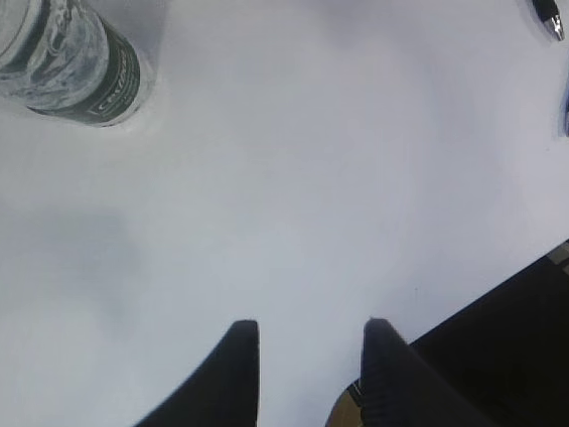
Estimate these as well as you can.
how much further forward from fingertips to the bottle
Estimated 123 mm.
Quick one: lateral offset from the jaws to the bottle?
Looks like 110 mm left.
